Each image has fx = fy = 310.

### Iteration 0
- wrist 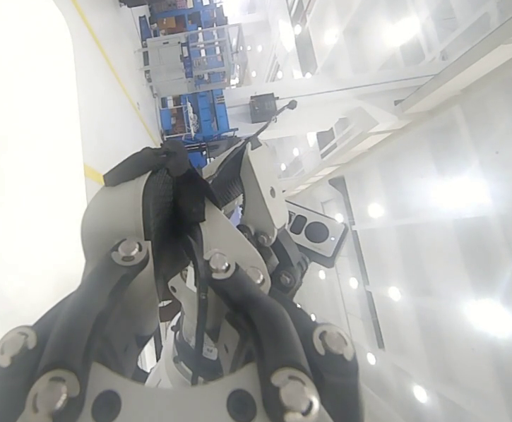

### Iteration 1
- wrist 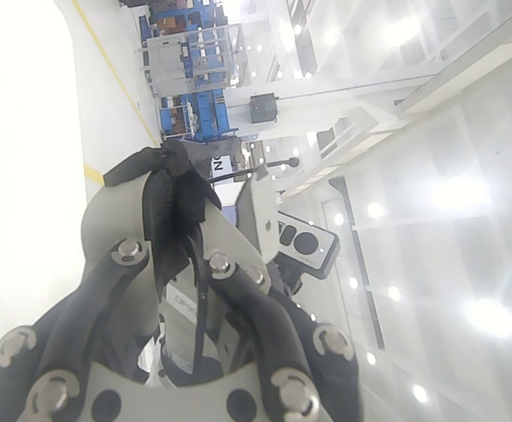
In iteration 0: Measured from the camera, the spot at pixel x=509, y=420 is 5.13 m away.
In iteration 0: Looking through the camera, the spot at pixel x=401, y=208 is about 6.29 m away.
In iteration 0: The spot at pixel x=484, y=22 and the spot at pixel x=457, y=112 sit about 1.26 m from each other.
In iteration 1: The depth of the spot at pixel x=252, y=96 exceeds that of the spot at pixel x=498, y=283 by 0.88 m.
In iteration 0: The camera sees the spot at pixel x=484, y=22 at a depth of 4.51 m.
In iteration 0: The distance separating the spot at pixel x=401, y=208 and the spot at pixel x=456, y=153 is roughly 1.24 m.
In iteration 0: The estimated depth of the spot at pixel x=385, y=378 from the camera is 6.64 m.
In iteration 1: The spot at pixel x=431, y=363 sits 5.97 m from the camera.
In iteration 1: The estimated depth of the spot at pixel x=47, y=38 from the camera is 0.46 m.
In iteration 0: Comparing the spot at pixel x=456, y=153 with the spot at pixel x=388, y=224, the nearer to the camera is the spot at pixel x=456, y=153.
